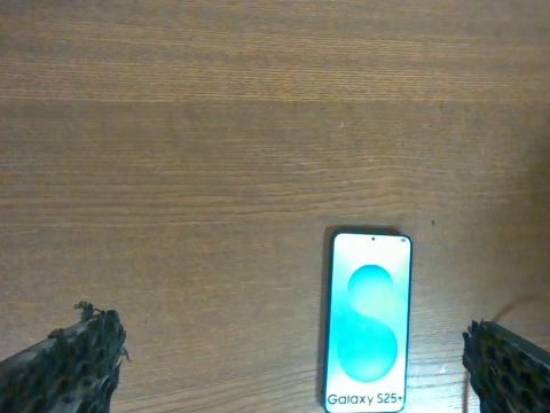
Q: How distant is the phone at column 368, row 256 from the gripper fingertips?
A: 9.7 inches
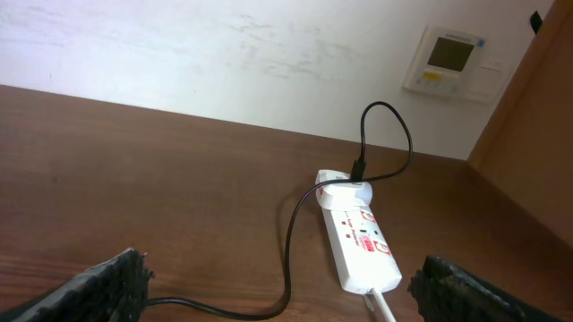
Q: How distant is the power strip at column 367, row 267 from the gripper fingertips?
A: 9.4 inches
